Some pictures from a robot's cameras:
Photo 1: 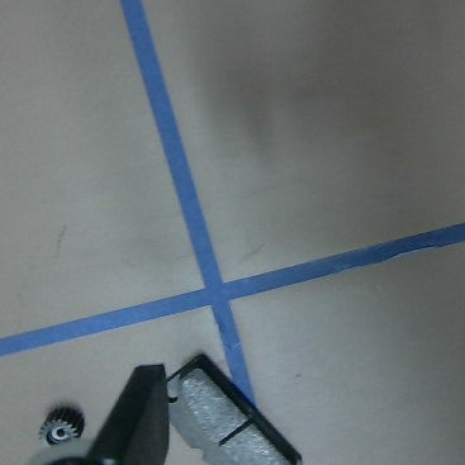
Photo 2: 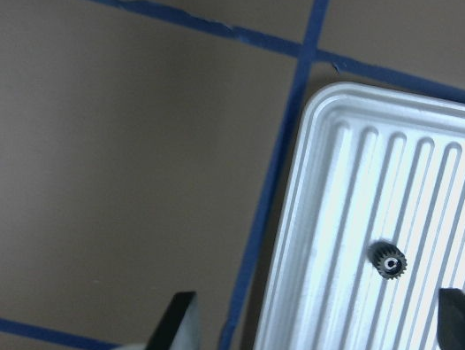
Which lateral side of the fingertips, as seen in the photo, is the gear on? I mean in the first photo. left
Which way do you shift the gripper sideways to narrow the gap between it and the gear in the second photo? right
